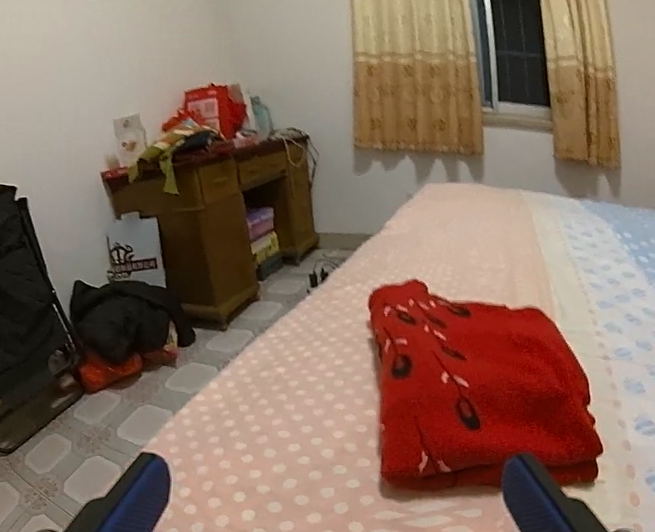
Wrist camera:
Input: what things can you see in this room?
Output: there's a bed with a folded blanket, a cluttered wooden desk, curtains on a window, some bags, a dark jacket and a black suitcase-like item on a tiled floor.
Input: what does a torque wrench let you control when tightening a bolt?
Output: it lets you control how much turning force you put on the bolt.
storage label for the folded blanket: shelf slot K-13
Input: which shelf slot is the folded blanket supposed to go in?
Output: it's supposed to go in slot K-13.
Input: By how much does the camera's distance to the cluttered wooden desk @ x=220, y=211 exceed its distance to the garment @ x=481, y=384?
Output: 1.47 metres
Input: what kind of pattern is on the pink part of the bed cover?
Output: white polka dots
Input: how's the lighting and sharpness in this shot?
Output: dim indoor light, a bit soft
